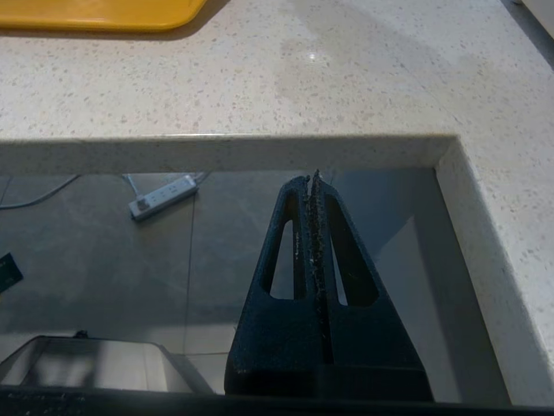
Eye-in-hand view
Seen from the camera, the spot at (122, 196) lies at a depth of 46 inches.
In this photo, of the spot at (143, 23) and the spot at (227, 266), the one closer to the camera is the spot at (143, 23).
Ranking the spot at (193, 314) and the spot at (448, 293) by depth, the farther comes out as the spot at (193, 314).
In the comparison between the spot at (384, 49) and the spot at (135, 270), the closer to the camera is the spot at (384, 49).
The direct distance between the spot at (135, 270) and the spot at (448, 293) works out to 36 inches.
